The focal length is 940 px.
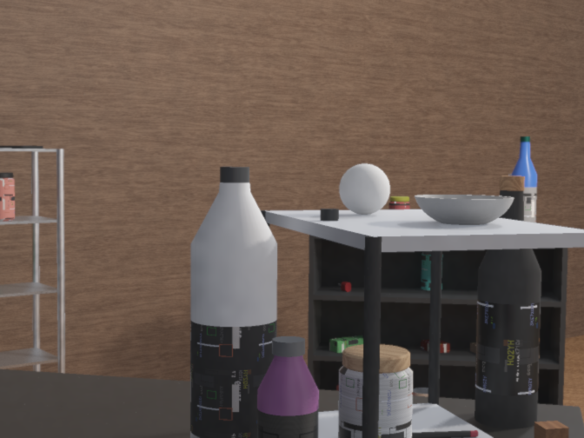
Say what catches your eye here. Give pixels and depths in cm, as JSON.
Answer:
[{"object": "bottle", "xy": [508, 328], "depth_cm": 110.1}, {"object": "pen", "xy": [446, 434], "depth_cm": 102.7}, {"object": "bowl", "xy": [464, 208], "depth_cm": 88.2}, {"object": "jar", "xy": [389, 393], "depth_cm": 87.6}]

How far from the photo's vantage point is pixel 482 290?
1.122 meters

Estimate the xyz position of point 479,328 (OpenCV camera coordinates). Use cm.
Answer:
(22.8, 13.3, 113.1)

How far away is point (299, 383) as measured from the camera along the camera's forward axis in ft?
2.746

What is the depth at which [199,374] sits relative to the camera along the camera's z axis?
0.938 metres

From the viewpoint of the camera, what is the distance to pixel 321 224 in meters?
0.895

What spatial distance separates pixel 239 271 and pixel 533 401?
43.2 centimetres

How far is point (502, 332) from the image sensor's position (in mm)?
1104

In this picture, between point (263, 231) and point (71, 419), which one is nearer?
point (263, 231)

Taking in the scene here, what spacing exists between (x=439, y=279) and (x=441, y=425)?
183mm

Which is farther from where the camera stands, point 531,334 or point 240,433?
point 531,334

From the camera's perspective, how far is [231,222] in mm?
926

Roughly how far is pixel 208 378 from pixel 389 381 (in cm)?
18.3

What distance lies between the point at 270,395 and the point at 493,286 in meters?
0.384

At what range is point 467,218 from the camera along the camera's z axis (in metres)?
0.892

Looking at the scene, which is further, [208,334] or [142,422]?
[142,422]

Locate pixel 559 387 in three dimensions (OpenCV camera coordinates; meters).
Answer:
(0.795, 0.500, 2.755)

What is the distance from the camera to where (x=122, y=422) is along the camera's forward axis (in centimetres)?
113.1
